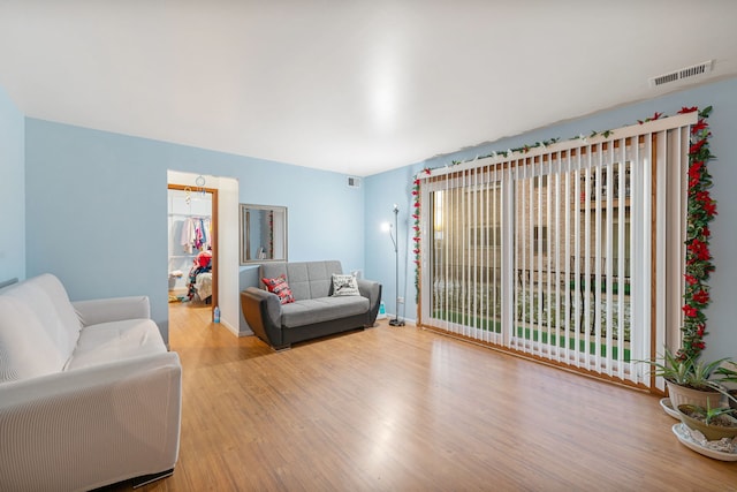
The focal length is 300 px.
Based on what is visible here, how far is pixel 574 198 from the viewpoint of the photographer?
3098 mm

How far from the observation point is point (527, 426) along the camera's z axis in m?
2.18

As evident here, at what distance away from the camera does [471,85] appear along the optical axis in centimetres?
242

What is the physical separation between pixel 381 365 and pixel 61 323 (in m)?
2.75

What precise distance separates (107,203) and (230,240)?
1.51 meters

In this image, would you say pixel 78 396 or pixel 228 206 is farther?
pixel 228 206

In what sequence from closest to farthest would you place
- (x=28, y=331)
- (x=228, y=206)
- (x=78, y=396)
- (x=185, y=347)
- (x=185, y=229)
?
(x=78, y=396) → (x=28, y=331) → (x=185, y=347) → (x=228, y=206) → (x=185, y=229)

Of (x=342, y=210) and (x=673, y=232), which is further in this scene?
(x=342, y=210)

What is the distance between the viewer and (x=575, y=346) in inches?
122

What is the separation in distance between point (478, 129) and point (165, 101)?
122 inches

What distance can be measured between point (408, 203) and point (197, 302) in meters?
5.19

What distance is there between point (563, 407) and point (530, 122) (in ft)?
8.80

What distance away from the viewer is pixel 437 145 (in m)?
3.96

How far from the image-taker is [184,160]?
3906 mm

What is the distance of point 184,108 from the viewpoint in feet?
9.30

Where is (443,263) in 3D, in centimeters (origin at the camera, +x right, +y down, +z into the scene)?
(109, 25, 440)

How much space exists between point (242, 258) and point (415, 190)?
9.08 feet

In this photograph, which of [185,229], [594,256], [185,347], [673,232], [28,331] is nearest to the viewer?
[28,331]

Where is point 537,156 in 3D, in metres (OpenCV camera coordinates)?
(1.84, -0.98, 3.32)

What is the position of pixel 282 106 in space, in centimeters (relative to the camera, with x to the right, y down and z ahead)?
(-79, -128, 280)

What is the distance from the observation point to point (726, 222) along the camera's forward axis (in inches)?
91.7

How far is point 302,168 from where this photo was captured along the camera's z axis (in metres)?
4.95

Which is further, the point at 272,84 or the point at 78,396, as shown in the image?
the point at 272,84
